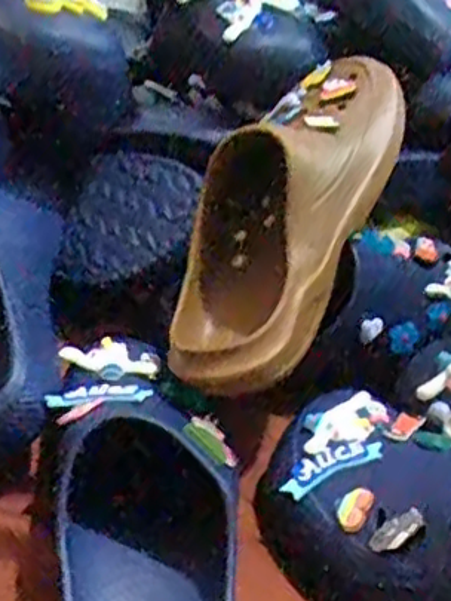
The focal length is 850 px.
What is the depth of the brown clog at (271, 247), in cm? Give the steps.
Edges: (357, 56), (200, 390)
Real span ≈ 25.0 cm
Span in pixels = sqrt((357 - 200)^2 + (390 - 56)^2) = 369 px
Depth = focal length * real span / span in pixels = 850 * 25.0 / 369 = 57.6 cm
